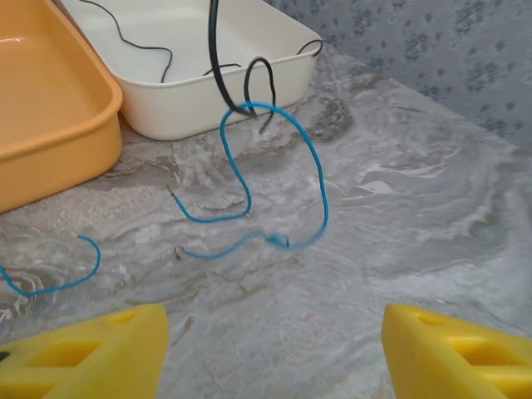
(1) If the white tray @ (x=181, y=107) swapped spots with whatever lies at the centre of the frame, would the white tray @ (x=181, y=107) head left or right?
A: right B: left
Solution: A: right
(2) Were the white tray @ (x=181, y=107) exchanged with an item placed at the very middle of the picture, in which direction, right or left, would the item be carried?
A: right B: left
Solution: B: left
